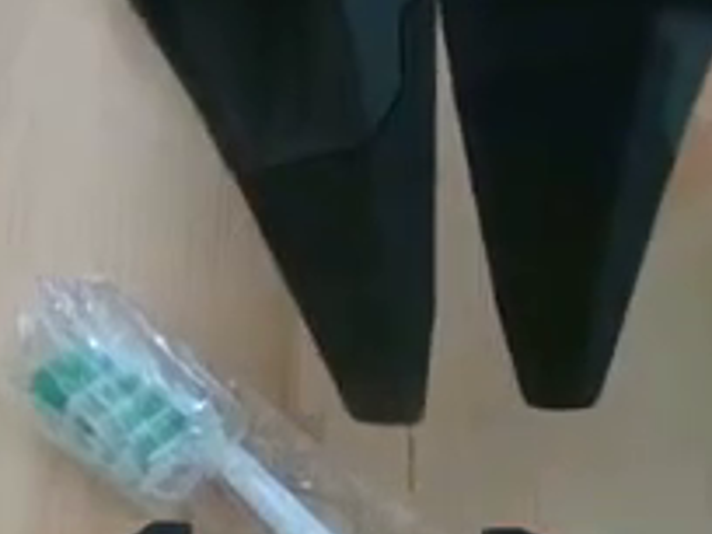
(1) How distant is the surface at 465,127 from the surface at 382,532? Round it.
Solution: Approximately 7 cm
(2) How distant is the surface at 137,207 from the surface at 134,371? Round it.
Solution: Approximately 5 cm
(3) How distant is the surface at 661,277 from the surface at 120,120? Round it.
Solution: Approximately 12 cm
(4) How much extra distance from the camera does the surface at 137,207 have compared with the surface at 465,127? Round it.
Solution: Approximately 5 cm
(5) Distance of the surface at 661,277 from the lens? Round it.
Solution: Approximately 24 cm
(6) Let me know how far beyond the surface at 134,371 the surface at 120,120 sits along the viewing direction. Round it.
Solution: Approximately 6 cm
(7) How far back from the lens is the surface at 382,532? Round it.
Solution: Approximately 19 cm
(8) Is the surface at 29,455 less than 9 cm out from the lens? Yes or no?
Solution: No
